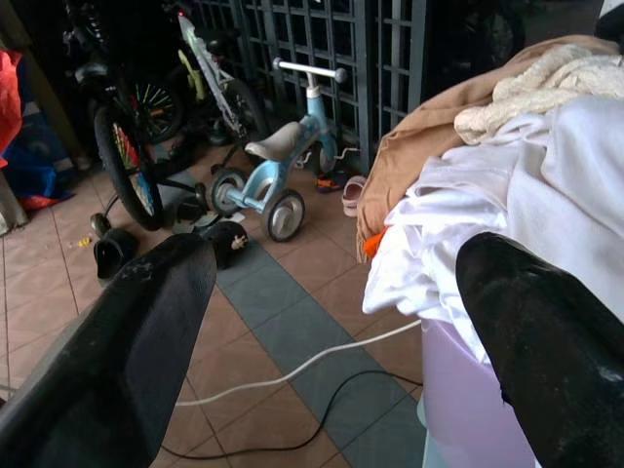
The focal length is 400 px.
* **which farther point <581, 116> vs point <607, 449>:** point <581, 116>
* **point <607, 378> depth (from camera):** 57 millimeters
* **Distance (the white cloth located at <546, 194>, point <591, 255>):** 43 millimeters
* **point <591, 255> distance to camera:** 195 millimeters
* **the white cloth located at <546, 194> distance to camera:** 222 millimeters
